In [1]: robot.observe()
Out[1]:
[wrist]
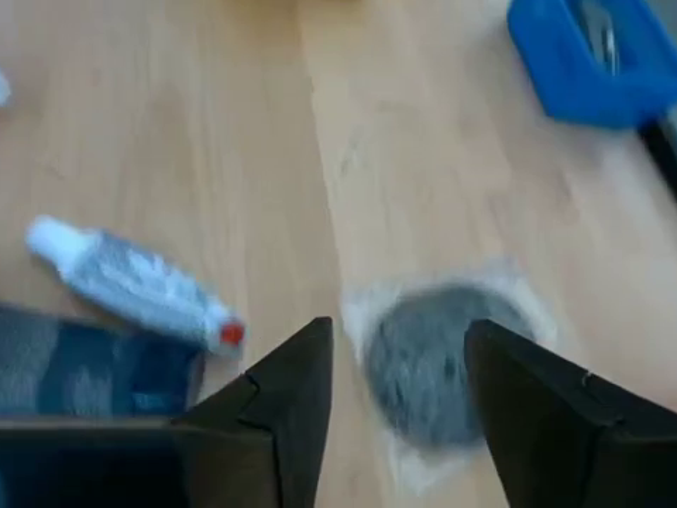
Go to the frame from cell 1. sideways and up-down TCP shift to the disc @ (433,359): 2.8 centimetres to the right / 6.9 centimetres down
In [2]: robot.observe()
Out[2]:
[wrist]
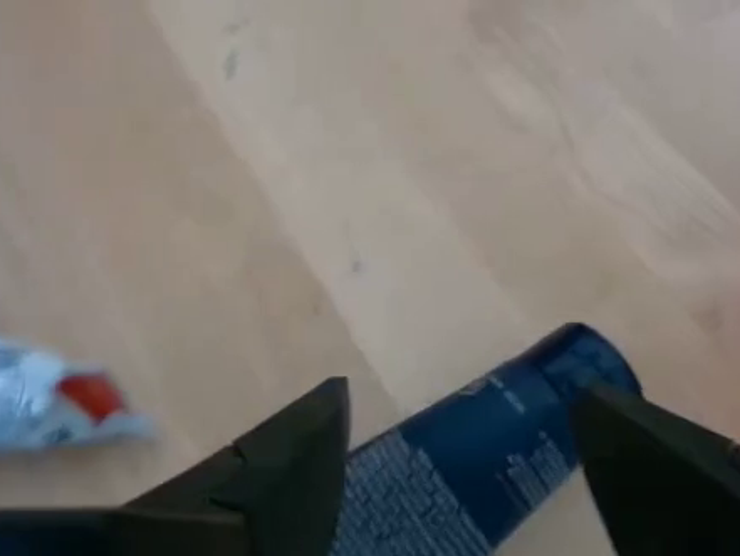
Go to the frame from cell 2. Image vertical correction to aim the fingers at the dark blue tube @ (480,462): down
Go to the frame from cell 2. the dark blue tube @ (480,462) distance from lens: 11.6 centimetres
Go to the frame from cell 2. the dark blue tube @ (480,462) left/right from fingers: 0.5 centimetres to the right
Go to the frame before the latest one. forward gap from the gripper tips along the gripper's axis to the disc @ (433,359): 9.9 centimetres
